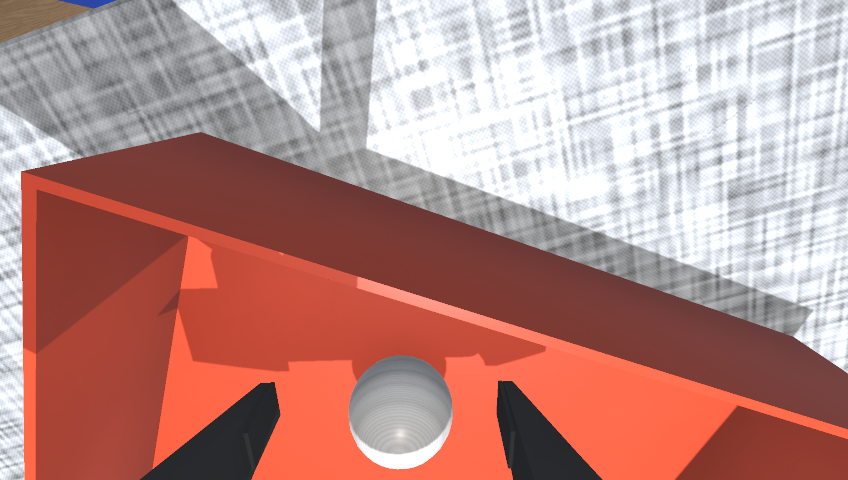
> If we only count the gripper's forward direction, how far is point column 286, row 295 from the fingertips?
0.8 inches
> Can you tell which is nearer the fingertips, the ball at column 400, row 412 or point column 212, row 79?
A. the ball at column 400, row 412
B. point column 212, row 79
A
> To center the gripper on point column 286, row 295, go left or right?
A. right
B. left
B
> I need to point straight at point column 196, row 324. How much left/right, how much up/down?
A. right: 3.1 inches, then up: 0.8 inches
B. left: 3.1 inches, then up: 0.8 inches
B
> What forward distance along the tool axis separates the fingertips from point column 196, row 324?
0.7 inches
